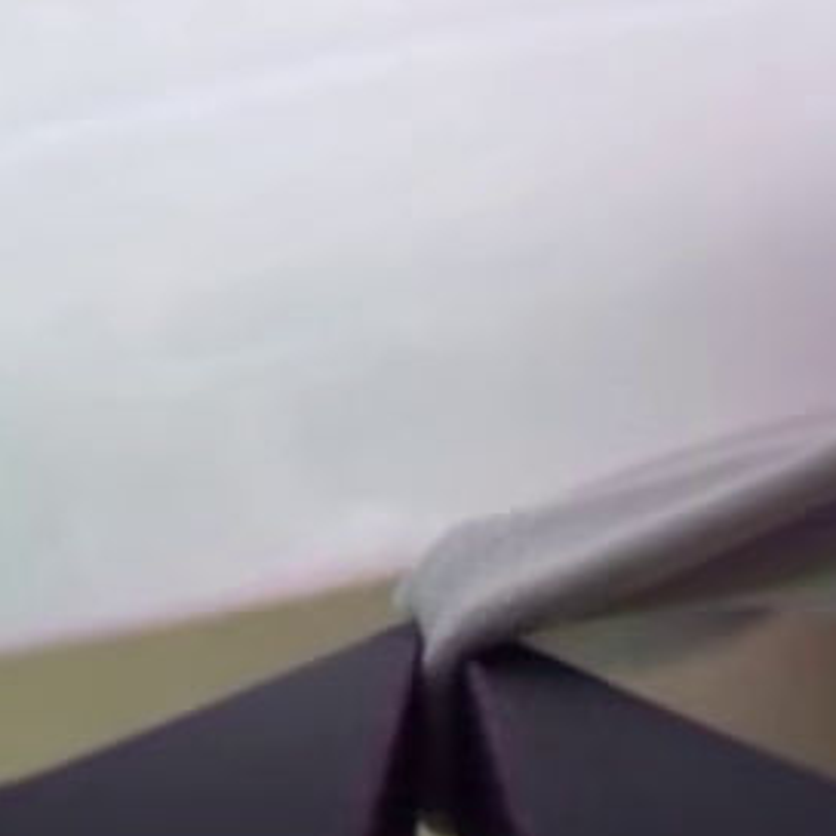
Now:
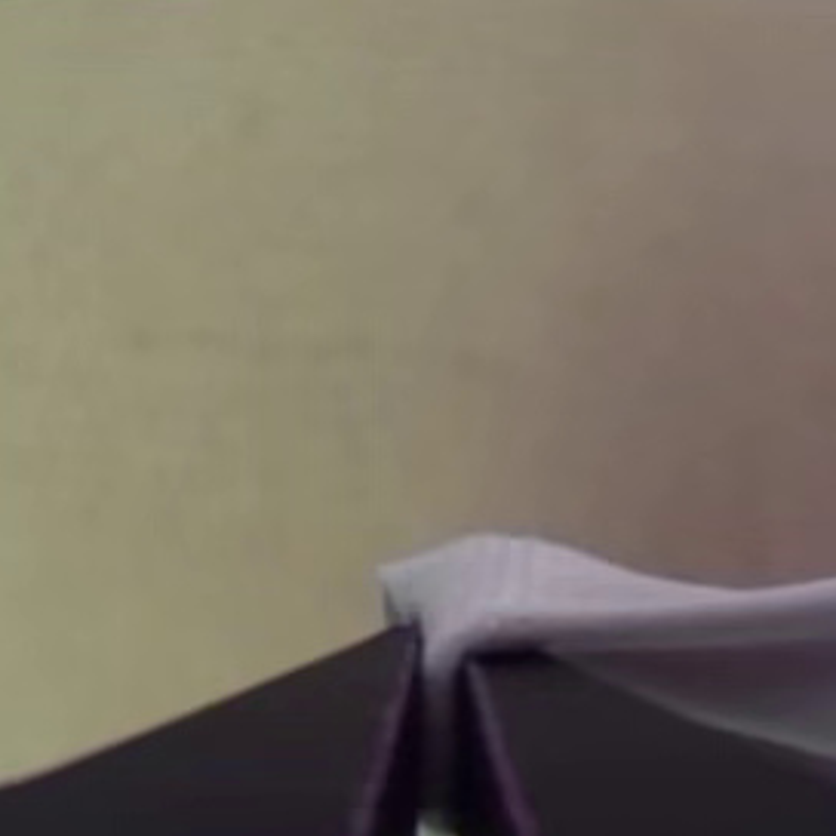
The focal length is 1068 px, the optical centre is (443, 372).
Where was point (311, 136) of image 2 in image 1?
hidden
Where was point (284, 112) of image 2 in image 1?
hidden
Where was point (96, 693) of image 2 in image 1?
out of view
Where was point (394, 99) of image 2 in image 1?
hidden
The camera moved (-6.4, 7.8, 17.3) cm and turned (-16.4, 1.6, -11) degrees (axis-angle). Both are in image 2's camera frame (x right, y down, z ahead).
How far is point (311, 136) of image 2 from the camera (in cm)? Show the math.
Same point in image 1: hidden, so can't triangulate
Depth by eye ≈ 27.2 cm
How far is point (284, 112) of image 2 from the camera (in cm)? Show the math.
Same point in image 1: hidden, so can't triangulate
Depth by eye ≈ 27.7 cm
